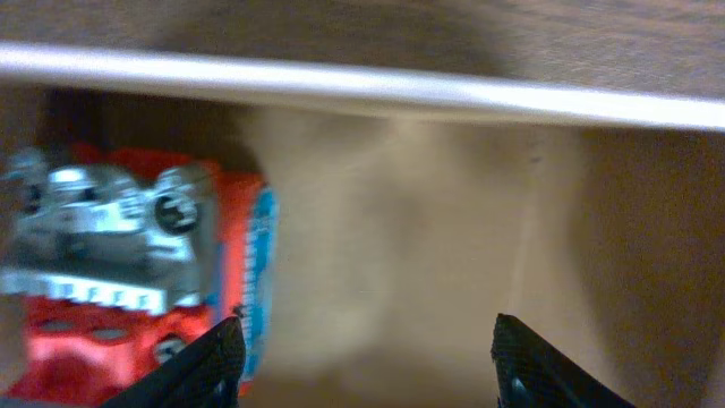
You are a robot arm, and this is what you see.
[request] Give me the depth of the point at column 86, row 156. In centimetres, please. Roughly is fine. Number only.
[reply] 11
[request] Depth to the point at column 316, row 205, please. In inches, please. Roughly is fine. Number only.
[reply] 6
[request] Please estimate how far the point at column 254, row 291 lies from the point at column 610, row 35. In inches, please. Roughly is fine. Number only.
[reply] 7
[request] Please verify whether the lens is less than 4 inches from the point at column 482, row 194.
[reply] no
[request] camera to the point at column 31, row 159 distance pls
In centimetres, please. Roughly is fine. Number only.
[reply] 10
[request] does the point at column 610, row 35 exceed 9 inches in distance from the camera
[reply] no
